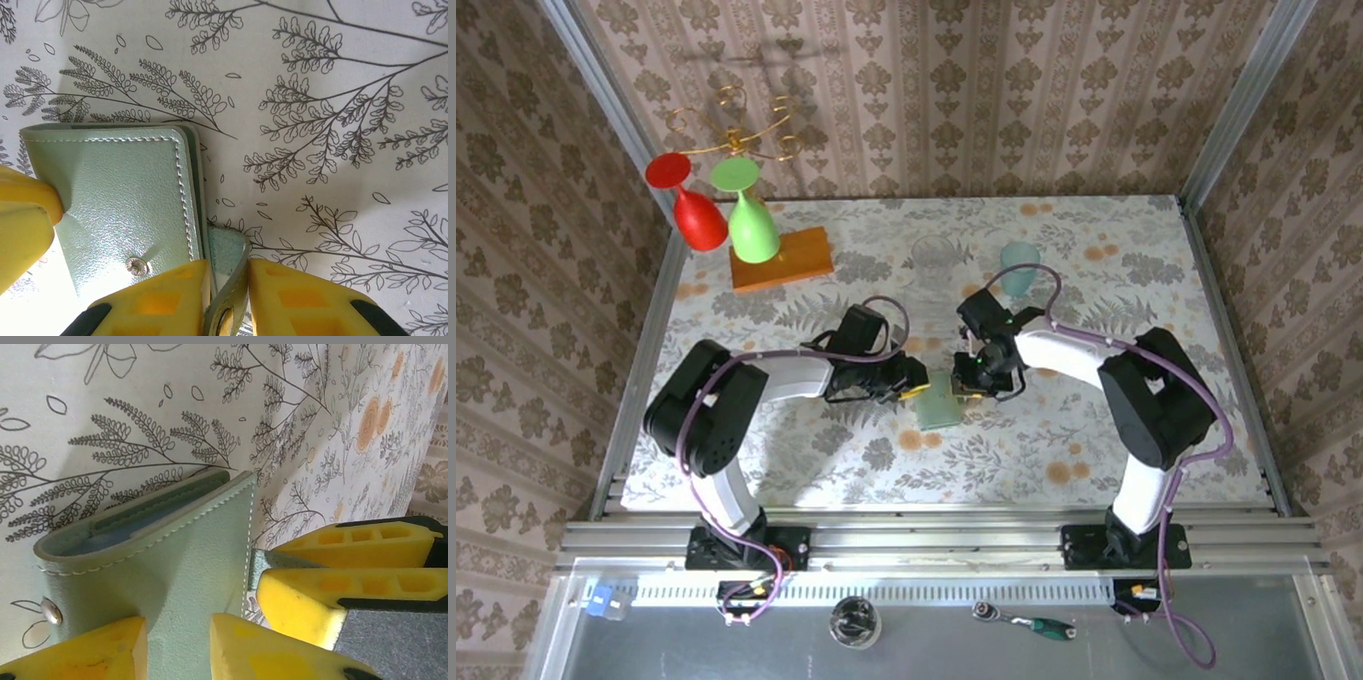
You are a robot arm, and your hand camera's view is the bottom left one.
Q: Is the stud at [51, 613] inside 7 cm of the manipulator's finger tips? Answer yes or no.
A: Yes.
